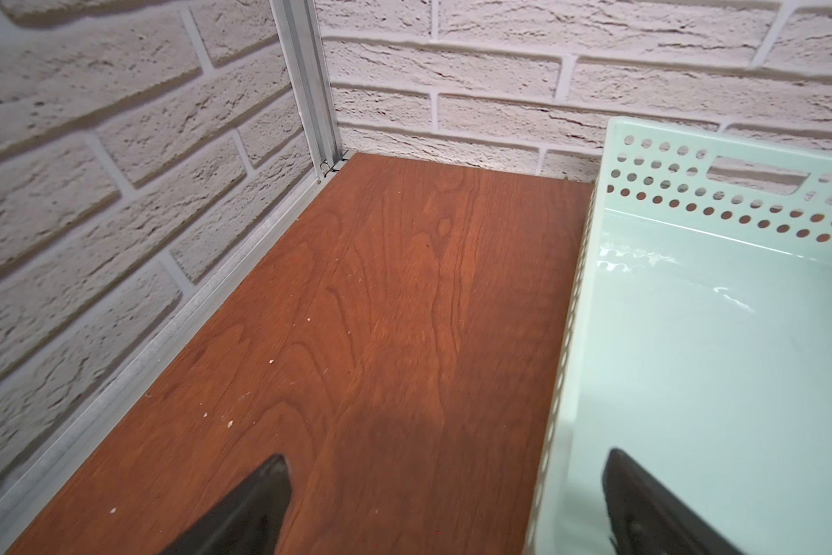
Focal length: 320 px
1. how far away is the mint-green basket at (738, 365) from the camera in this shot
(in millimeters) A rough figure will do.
216 millimeters
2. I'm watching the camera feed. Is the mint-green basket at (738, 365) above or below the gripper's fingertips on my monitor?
above
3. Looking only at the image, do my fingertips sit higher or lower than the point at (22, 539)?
higher
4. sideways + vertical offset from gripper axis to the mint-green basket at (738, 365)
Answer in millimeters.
195 millimeters right, 59 millimeters down
